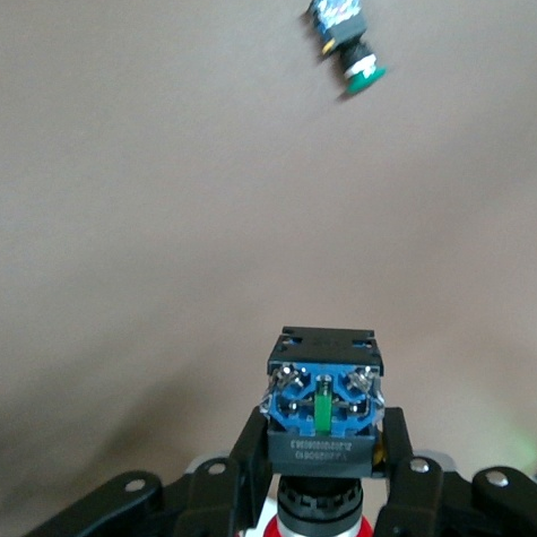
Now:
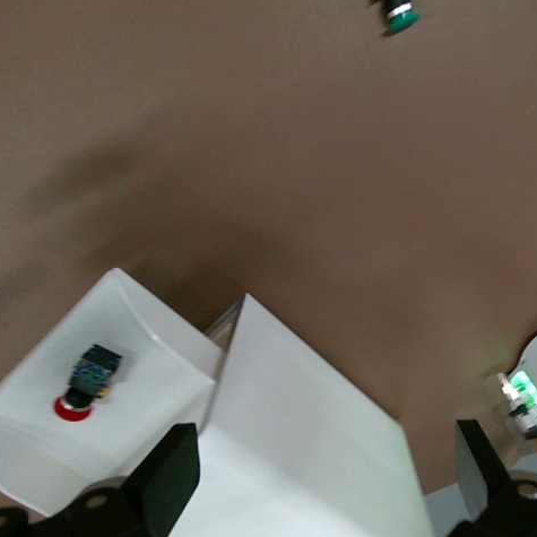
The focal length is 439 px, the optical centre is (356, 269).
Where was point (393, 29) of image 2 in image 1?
[354, 90]
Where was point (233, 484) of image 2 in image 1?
out of view
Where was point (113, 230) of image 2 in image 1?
out of view
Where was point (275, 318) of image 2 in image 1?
hidden
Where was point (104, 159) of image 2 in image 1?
out of view
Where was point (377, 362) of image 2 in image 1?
hidden
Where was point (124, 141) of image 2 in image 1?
out of view
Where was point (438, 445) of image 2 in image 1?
out of view
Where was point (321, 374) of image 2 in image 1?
out of view
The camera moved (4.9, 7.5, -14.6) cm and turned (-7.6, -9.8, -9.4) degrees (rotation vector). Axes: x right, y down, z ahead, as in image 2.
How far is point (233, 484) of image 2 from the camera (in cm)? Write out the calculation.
In image 1: out of view, so can't triangulate
Depth by eye ~ 38.2 cm
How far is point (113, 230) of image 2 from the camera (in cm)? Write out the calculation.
In image 1: out of view, so can't triangulate
Depth by eye ~ 57.3 cm
